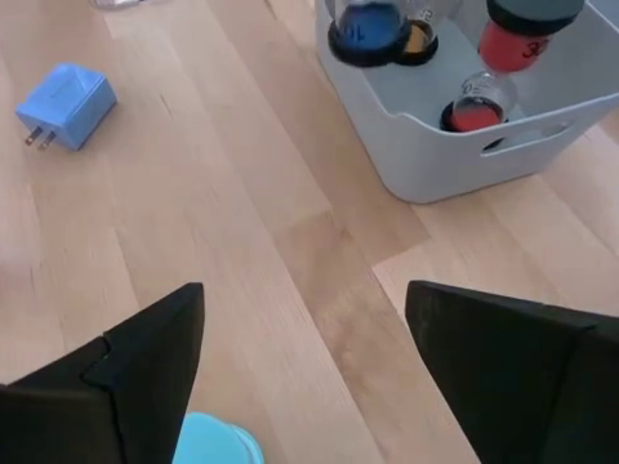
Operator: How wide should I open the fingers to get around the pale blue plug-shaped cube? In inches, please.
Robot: 2.5 in
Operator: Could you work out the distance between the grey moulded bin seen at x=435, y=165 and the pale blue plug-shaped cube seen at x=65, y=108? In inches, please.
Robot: 10.0 in
